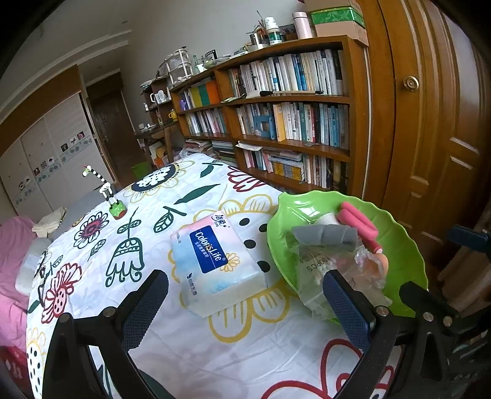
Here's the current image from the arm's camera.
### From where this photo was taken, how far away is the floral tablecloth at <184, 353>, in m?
0.170 m

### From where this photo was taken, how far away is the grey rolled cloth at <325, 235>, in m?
0.204 m

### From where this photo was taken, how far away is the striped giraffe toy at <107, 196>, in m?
0.380 m

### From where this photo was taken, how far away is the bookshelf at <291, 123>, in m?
0.875 m

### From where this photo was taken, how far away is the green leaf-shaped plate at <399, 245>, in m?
0.189 m

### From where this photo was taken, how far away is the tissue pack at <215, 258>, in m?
0.209 m

